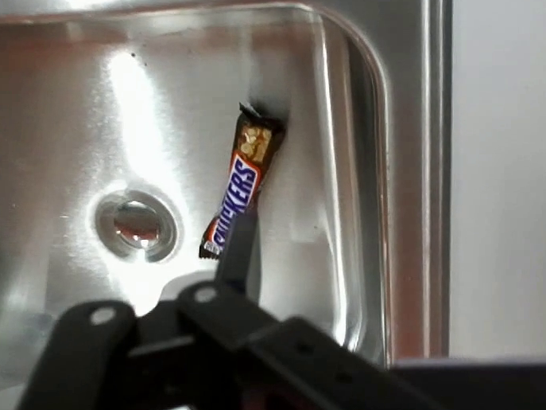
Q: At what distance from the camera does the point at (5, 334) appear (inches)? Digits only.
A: 20.7
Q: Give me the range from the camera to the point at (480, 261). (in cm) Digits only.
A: 31.1
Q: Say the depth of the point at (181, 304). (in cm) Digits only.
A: 11.6
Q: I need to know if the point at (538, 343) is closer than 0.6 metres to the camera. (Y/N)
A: Y
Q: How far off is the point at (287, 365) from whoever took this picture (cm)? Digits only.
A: 9.0
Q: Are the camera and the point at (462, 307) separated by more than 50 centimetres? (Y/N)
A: N
